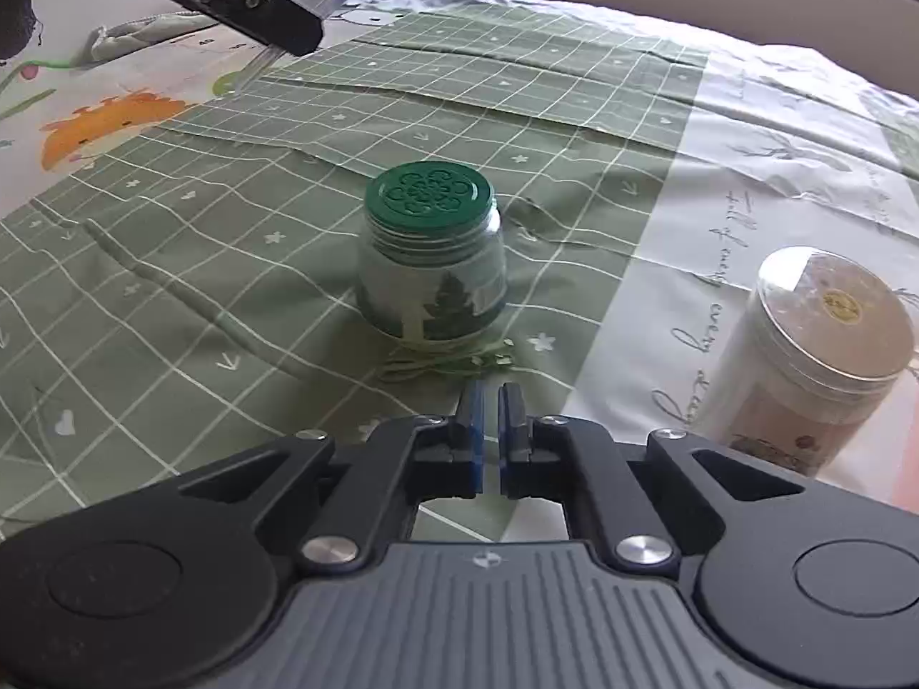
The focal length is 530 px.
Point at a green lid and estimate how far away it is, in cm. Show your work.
Position in the image: (430, 195)
Edges: (366, 197), (492, 197)
Apparent size = 492 − 366 = 126 px
True size ≈ 6.4 cm
Depth = focal length × true size ÷ apparent size = 530 × 6.4 ÷ 126 = 26.9 cm
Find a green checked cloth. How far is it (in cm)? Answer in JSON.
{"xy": [195, 243], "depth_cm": 34.1}
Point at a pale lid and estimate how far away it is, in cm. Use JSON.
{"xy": [816, 349], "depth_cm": 16.0}
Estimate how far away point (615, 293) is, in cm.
32.7
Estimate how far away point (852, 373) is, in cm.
15.1
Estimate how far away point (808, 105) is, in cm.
68.7
